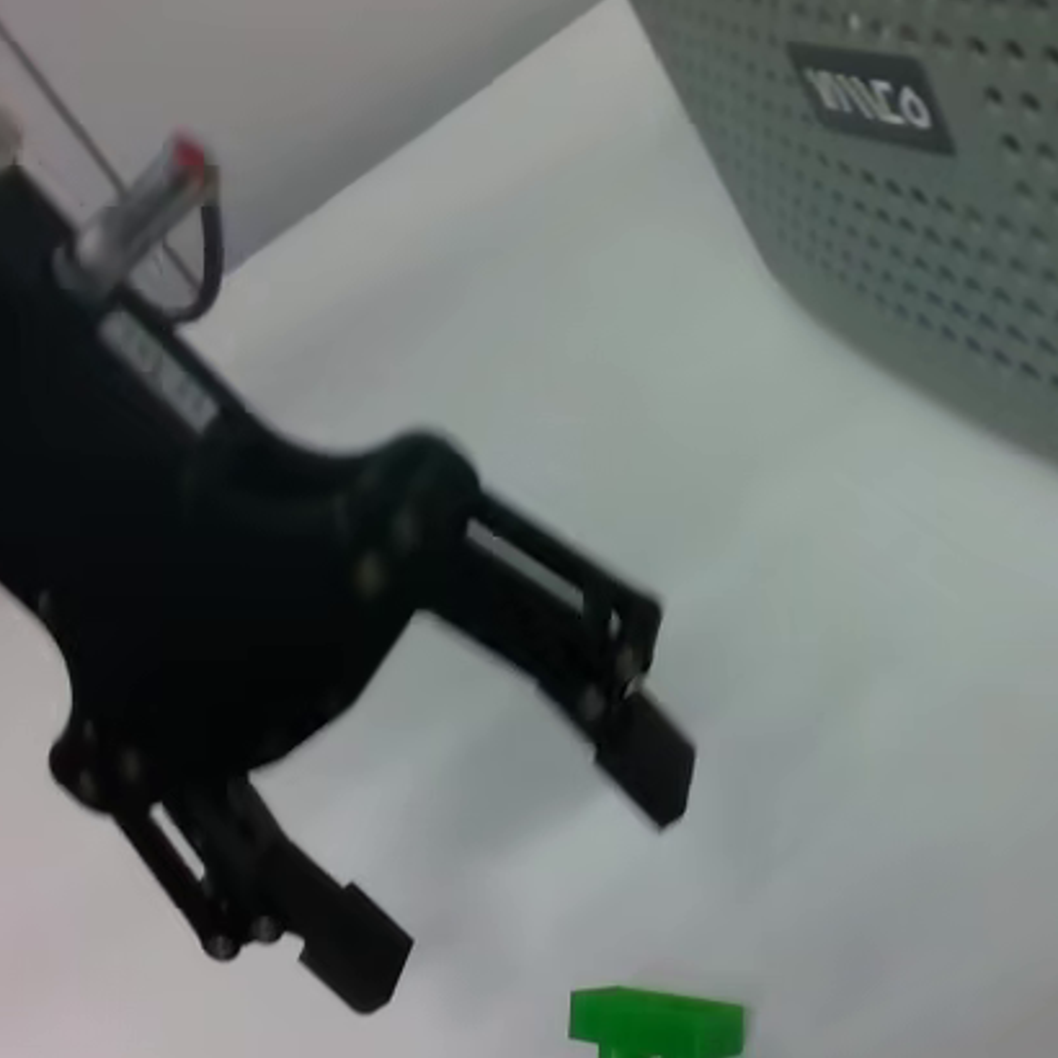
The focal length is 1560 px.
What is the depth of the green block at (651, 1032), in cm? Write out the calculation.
Real size: about 3.4 cm
Opposite edges: (570, 1020), (741, 1047)
Size in pixels = sqrt((741 - 570)^2 + (1047 - 1020)^2) = 173 px
Depth = focal length * real size / size in pixels = 1560 * 3.4 / 173 = 30.7 cm
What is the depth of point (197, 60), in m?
0.775
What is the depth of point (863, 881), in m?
0.318
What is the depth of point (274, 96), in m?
0.796
